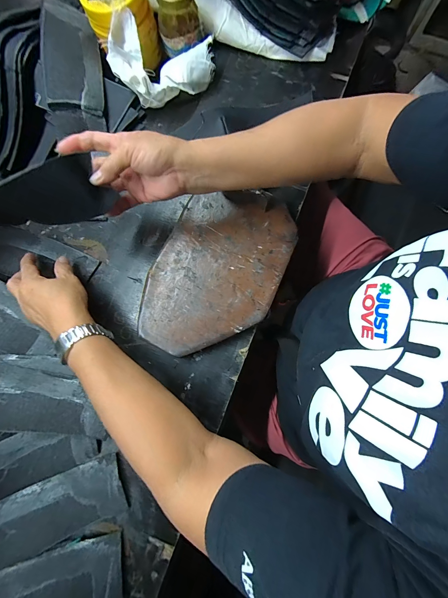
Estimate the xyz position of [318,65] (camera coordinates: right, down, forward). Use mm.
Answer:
(165, -399, 454)

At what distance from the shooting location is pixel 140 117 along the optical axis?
459mm

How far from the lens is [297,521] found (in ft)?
0.609

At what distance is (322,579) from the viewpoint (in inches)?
6.19

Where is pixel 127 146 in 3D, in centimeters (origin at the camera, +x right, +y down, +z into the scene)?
(-10.1, -16.1, 29.2)

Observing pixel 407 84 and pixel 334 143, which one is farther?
pixel 407 84

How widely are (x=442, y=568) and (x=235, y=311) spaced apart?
0.282m

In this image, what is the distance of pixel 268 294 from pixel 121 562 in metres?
0.381

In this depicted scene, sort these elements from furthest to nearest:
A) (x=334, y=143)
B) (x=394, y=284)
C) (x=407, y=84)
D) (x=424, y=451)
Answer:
(x=407, y=84) → (x=334, y=143) → (x=394, y=284) → (x=424, y=451)

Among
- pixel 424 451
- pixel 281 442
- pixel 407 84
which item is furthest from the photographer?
pixel 407 84

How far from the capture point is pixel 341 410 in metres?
0.218

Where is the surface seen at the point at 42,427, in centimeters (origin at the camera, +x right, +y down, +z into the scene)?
(-22.5, 16.1, 34.8)

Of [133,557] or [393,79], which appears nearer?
[133,557]

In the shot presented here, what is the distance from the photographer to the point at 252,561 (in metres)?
0.183

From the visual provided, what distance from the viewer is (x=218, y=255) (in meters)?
0.384

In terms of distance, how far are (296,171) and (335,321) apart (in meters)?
0.183

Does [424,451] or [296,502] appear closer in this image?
[424,451]

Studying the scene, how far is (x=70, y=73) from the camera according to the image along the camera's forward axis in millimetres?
420

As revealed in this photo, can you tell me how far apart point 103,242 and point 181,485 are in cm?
34.7

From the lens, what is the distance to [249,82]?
46.3cm

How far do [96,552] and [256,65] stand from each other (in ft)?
2.487

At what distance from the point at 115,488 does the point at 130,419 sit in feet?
0.498

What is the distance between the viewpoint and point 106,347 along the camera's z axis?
1.019 ft
